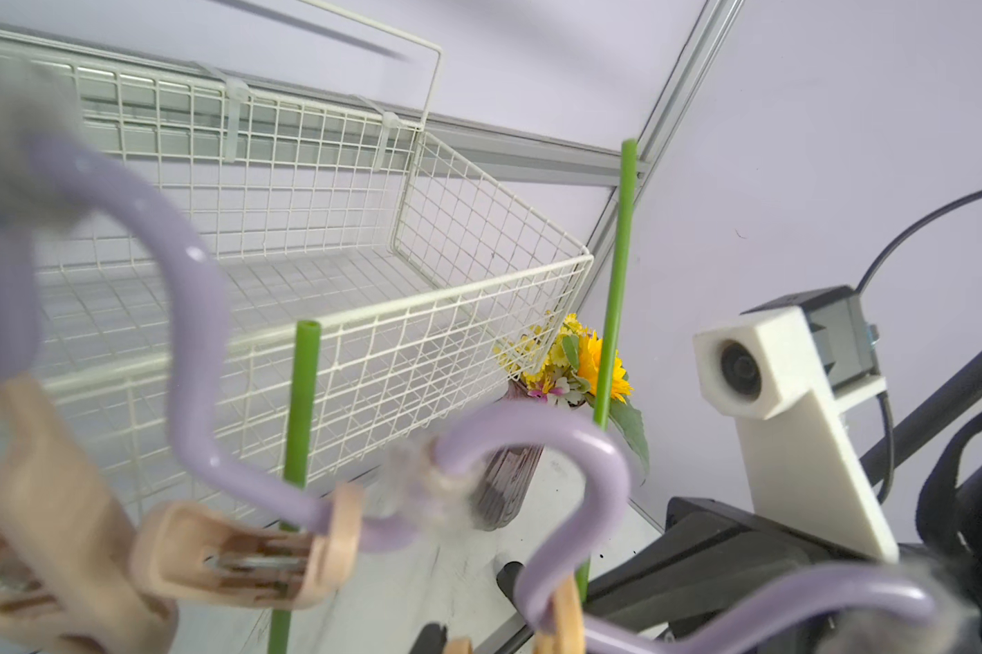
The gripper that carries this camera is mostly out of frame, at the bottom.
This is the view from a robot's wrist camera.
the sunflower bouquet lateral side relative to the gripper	Right.
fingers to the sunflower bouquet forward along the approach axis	34.1 cm.
